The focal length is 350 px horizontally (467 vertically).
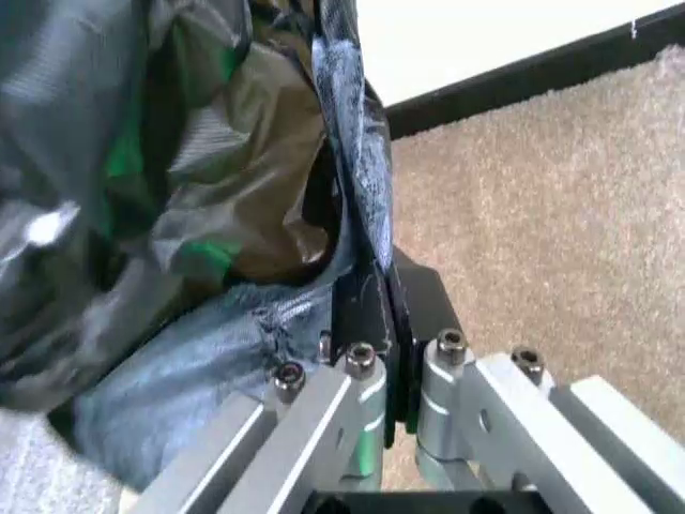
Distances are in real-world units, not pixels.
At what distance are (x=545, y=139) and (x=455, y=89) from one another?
0.436 feet

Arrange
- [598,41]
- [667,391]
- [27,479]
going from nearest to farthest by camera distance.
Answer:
[667,391], [598,41], [27,479]

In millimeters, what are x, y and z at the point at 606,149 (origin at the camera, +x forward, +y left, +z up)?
(434, -336, 104)

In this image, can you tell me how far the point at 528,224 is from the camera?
17.32 inches

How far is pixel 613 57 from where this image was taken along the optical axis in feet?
1.47

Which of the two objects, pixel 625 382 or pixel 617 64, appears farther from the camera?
pixel 617 64

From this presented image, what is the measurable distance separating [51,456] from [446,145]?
0.79 meters

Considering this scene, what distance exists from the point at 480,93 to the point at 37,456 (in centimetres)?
88.8

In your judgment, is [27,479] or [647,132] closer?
[647,132]

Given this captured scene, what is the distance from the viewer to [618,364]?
35.2cm

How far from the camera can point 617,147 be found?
0.43 m

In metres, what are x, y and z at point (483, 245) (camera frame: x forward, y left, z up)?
(0.453, -0.187, 0.013)

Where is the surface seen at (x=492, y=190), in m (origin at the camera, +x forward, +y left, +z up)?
(0.475, -0.210, 0.071)

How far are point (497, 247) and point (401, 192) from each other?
15.2 cm

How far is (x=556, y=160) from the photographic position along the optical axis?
0.46m

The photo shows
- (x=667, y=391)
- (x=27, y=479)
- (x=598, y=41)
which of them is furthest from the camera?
(x=27, y=479)

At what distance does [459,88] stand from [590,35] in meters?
0.16

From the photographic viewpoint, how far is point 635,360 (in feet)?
1.14

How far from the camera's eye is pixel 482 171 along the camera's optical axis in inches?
19.33

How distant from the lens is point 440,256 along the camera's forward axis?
0.47 m

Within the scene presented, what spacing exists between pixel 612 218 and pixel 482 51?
0.728 feet

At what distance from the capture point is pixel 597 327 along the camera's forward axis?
1.217 ft

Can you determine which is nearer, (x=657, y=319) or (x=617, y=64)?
(x=657, y=319)
